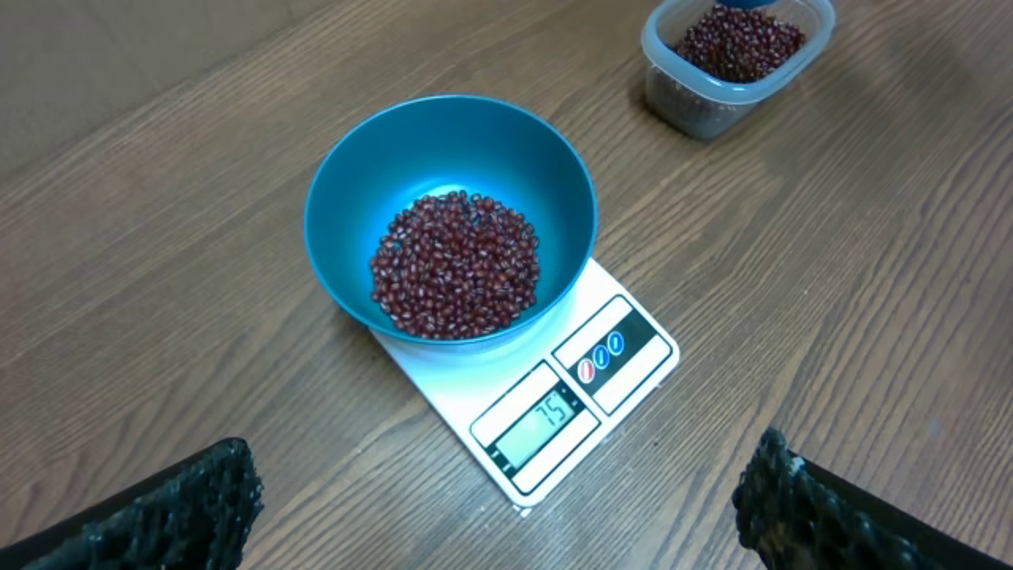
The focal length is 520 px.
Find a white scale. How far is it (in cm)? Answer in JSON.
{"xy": [532, 393], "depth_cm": 33.2}
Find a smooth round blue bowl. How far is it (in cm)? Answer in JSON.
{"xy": [445, 143], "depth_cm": 35.7}
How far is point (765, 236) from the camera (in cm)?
41.2
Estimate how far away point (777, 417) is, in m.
0.349
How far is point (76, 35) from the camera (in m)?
0.393
